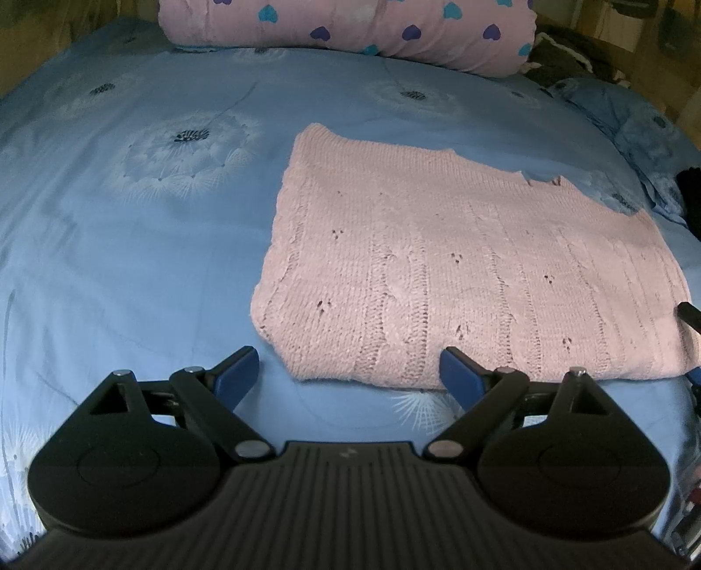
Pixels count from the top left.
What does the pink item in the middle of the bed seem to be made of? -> Knitted yarn
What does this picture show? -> A pink knitted garment or cloth lies folded on a bed with a blue floral sheet, with a heart-patterned pillow behind it and a black gripper in front.
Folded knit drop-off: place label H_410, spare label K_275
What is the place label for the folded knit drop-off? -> H_410
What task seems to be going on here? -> The gripper seems to be being used to fold a pink knitted item on the bed.
Need depth of the heart-print pillow at column 350, row 26 from the camera. Reply in plain English. -> It's roughly 53.1 centimeters from the lens.
What's the distance to the bed at column 153, row 245 from the camera position? Reply in plain English. -> Approximately 20.9 centimeters.
